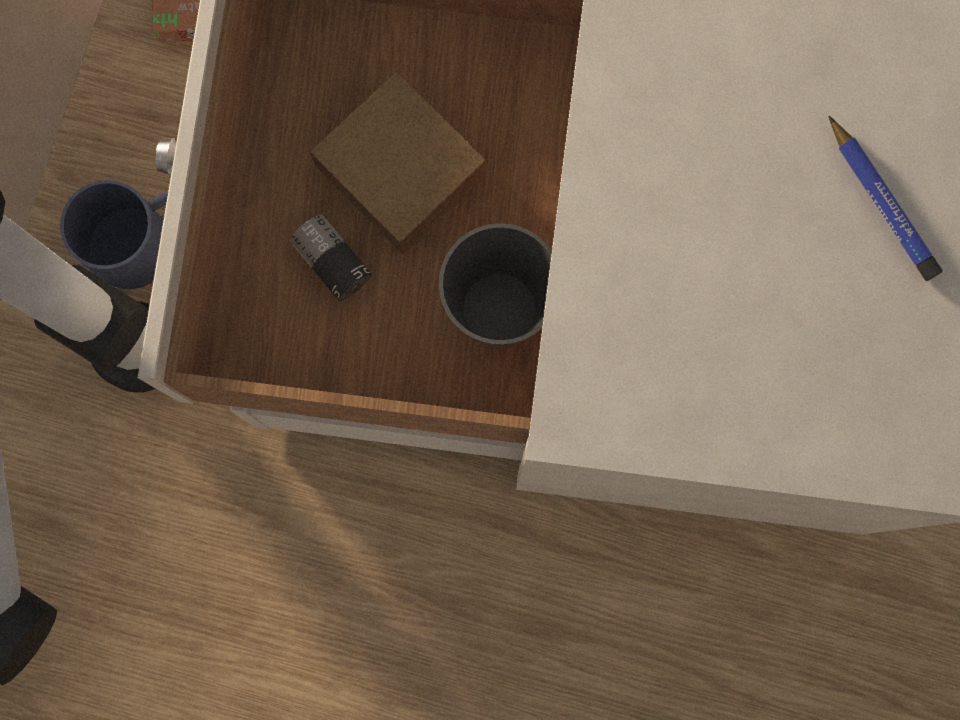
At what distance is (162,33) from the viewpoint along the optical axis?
1.349 m

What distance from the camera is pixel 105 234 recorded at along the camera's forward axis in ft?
4.396

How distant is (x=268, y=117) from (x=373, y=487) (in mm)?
342

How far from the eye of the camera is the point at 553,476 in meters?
1.099

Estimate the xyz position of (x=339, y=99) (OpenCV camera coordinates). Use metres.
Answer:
(-0.113, -0.209, 1.181)

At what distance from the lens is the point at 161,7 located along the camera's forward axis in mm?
1347

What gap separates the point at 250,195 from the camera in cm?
117.0

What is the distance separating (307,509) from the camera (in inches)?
51.43

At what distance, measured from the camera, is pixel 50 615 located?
981 millimetres

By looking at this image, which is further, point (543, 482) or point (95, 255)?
point (95, 255)

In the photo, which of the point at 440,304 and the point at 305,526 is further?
the point at 305,526

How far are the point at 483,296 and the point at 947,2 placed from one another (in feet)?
1.314

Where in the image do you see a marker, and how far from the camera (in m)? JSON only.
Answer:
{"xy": [886, 203], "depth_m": 0.996}

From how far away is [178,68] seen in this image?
1367 mm

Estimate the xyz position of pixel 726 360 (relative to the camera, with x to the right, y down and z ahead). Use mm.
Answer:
(166, 0, 994)

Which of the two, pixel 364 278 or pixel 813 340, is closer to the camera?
pixel 813 340

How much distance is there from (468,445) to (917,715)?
1.508 feet

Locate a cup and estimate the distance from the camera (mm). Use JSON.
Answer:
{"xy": [496, 284], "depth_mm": 1154}

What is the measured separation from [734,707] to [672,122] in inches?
21.31
